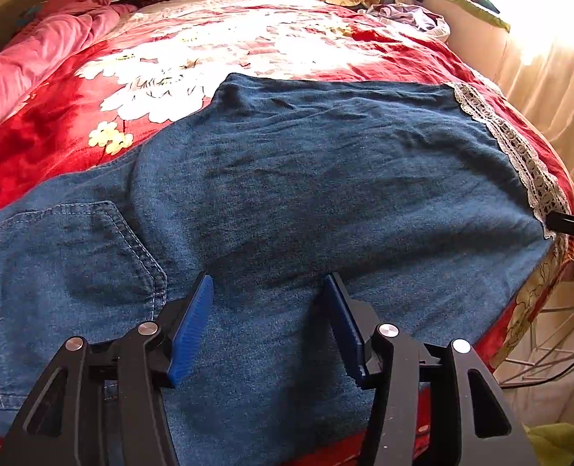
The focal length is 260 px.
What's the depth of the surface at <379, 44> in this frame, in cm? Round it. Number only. 31
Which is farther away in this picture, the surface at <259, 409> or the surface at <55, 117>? surface at <55, 117>
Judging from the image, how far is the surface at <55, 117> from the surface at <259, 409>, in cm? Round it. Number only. 31
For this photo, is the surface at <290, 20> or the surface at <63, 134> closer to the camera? surface at <63, 134>
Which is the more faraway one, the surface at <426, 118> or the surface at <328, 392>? surface at <426, 118>
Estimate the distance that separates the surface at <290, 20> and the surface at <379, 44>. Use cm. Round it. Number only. 19
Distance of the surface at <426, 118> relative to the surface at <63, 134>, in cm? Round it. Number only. 33
